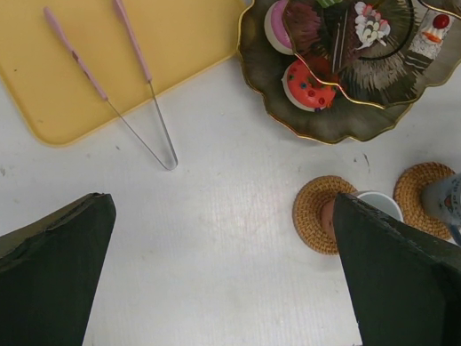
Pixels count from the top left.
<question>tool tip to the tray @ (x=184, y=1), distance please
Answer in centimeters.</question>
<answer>41.1 centimetres</answer>
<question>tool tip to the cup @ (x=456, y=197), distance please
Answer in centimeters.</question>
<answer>38.7 centimetres</answer>
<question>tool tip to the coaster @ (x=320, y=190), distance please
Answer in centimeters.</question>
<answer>36.5 centimetres</answer>
